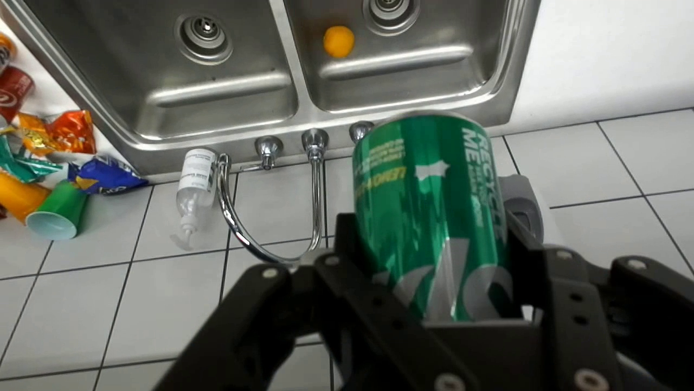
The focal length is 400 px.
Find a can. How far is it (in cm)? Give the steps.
Position in the image: (428, 201)
Edges: (358, 225), (505, 212)
Size in pixels = sqrt((505 - 358)^2 + (225 - 212)^2) = 148 px
Real size: about 5.2 cm
Depth = focal length * real size / size in pixels = 400 * 5.2 / 148 = 14.1 cm
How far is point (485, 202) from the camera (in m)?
0.134
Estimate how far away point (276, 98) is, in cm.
84.3
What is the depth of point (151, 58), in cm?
81.2
